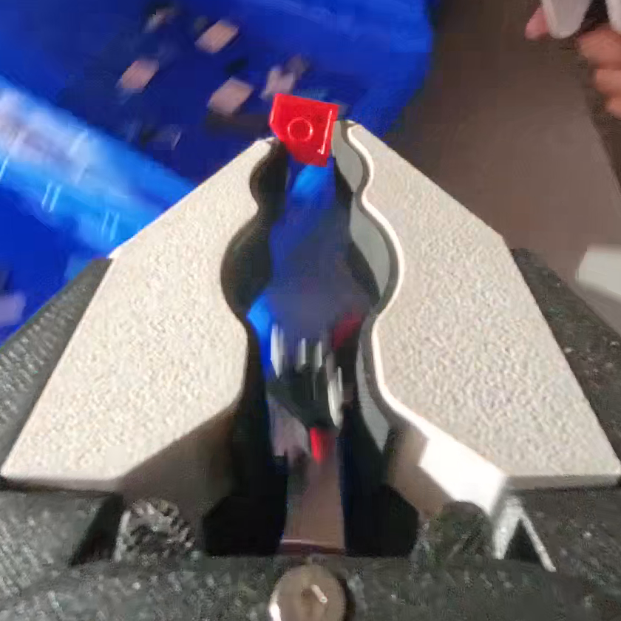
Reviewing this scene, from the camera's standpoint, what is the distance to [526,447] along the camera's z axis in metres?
0.071

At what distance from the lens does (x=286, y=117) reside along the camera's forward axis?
143 millimetres

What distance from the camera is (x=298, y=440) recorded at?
1.060ft

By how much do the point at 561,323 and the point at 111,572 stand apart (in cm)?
6.3

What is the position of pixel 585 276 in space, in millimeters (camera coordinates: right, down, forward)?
(166, -25, 363)

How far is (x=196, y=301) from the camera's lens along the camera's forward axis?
8.8 cm

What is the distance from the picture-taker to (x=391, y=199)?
0.106 m

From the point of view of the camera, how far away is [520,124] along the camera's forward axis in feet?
1.359

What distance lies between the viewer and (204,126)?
0.443 metres

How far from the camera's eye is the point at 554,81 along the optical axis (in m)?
0.425

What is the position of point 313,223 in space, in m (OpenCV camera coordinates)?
(0.002, -0.063, 0.400)

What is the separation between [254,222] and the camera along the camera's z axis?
0.103m

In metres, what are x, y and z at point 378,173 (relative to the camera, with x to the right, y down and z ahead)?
(0.013, -0.028, 0.112)
